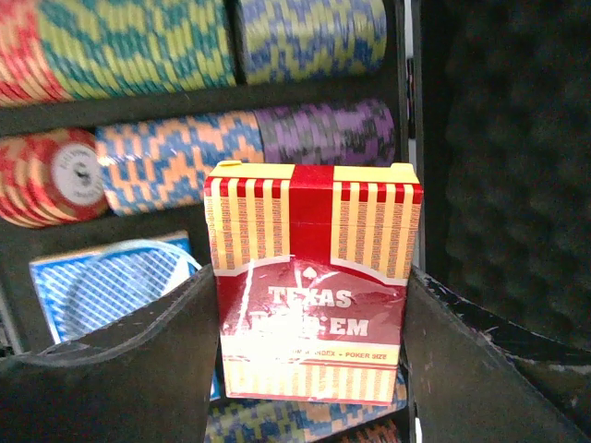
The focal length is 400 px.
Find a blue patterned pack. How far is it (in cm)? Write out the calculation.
Location: (102, 287)
Edge pixels: (41, 305), (189, 252)
Apparent size = √((189 − 41)² + (305 − 252)²) = 157 px
Real size ≈ 6.6 cm
Distance = focal length × real size / apparent size = 400 × 6.6 / 157 = 16.8 cm
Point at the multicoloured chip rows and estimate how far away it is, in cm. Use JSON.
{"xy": [167, 47], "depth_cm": 15.6}
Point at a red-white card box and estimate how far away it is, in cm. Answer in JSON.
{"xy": [313, 240], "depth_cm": 12.0}
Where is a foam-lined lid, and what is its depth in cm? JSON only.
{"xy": [564, 138], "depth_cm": 17.3}
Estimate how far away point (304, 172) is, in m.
0.12
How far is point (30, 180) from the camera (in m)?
0.16
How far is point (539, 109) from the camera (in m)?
0.18
